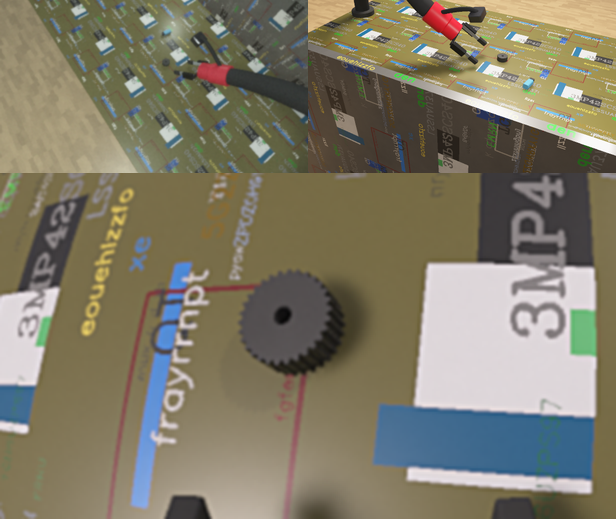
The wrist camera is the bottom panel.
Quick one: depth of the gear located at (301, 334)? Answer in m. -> 0.172 metres
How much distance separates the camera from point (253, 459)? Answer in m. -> 0.182 metres
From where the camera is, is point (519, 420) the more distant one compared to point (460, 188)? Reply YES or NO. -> NO
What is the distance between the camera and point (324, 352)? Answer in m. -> 0.178 metres
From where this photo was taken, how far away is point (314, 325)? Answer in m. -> 0.171 metres
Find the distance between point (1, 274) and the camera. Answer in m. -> 0.285 metres
